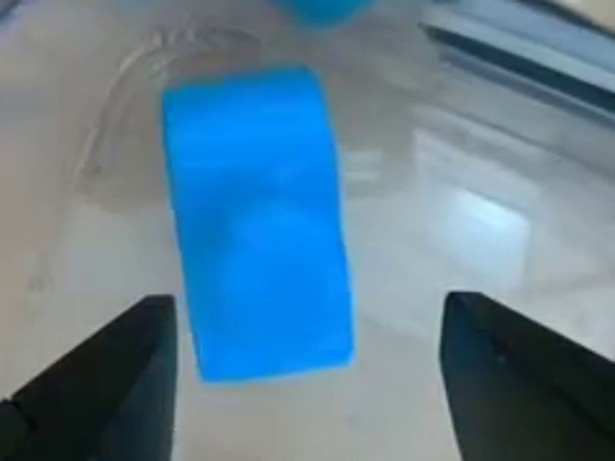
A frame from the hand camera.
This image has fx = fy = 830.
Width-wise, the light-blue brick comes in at 2.8 cm.
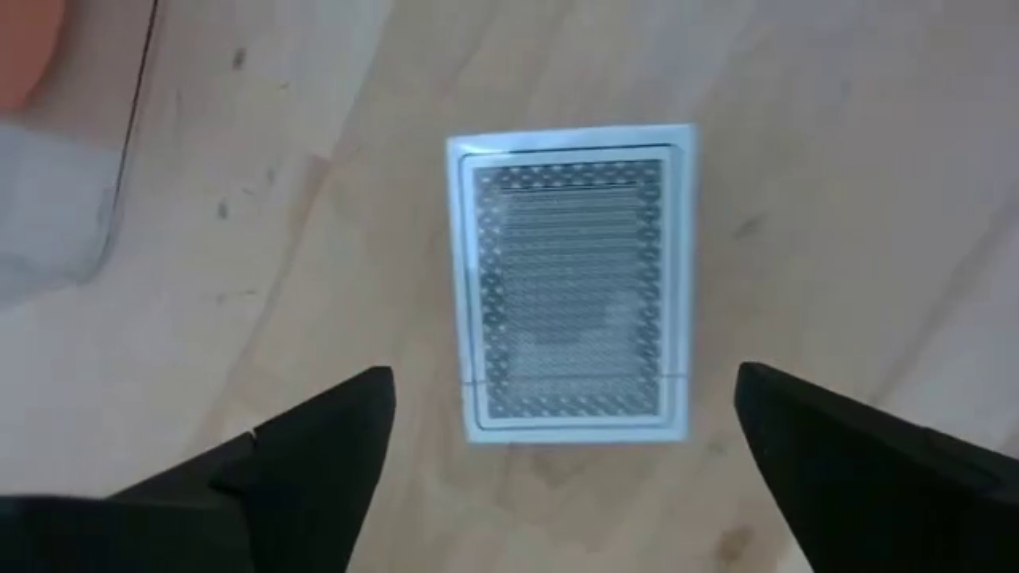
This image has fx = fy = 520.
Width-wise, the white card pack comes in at 6.8 cm.
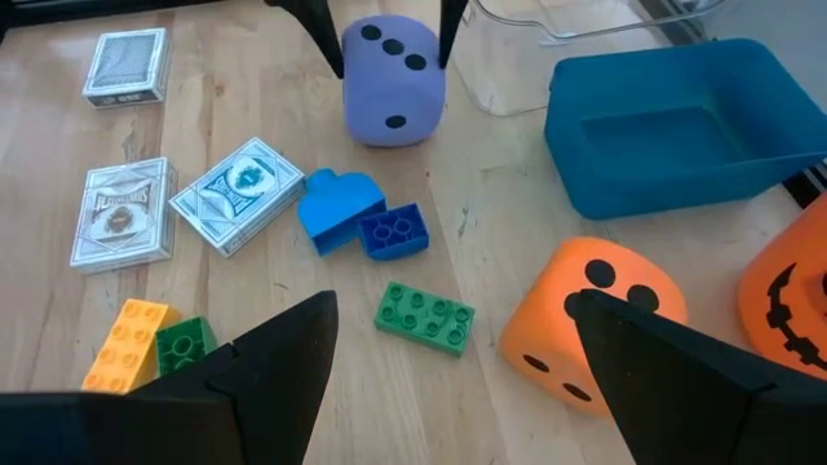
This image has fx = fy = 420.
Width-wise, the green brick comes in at 3.3 cm.
